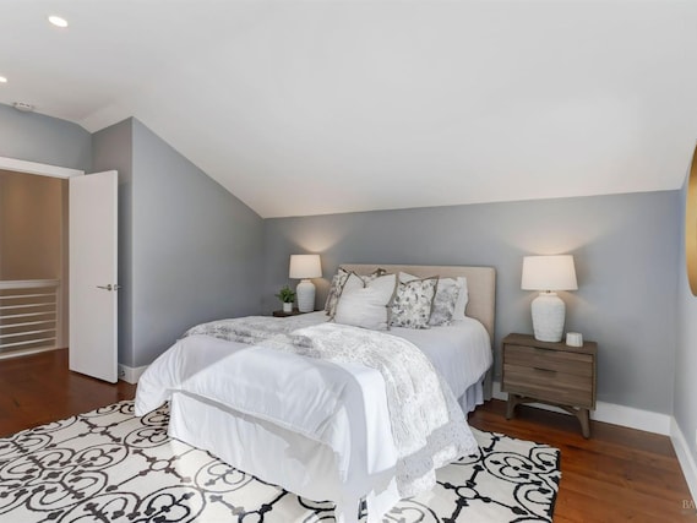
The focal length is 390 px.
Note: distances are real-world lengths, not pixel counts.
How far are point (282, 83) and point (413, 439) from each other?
253 centimetres

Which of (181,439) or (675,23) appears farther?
(181,439)

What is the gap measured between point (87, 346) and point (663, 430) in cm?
509

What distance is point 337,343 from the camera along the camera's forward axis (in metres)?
2.30

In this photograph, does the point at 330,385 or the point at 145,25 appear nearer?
the point at 330,385

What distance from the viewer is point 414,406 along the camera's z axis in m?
2.05

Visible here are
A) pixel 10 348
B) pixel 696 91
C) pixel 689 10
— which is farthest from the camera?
pixel 10 348

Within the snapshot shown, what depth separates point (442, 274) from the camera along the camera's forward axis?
3762mm

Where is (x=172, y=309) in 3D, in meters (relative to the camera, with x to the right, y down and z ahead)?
(-1.92, 0.52, 4.16)

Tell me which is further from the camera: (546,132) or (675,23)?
(546,132)

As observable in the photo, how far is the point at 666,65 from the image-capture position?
208cm

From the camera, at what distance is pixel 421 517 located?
1.87 meters

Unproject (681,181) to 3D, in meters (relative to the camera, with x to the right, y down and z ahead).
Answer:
(2.31, -0.55, 2.81)

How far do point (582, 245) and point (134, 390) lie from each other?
4.14m

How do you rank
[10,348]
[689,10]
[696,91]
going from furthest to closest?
[10,348] > [696,91] > [689,10]

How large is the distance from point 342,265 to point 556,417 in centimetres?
249

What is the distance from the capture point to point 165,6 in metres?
2.26

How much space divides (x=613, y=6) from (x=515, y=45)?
0.45m

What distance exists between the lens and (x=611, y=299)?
311 cm

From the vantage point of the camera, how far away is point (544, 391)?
2923 mm

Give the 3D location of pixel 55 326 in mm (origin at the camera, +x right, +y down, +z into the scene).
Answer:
(-4079, 904, 5277)

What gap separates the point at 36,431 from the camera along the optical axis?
2637 millimetres

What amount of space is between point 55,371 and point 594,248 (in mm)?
5296
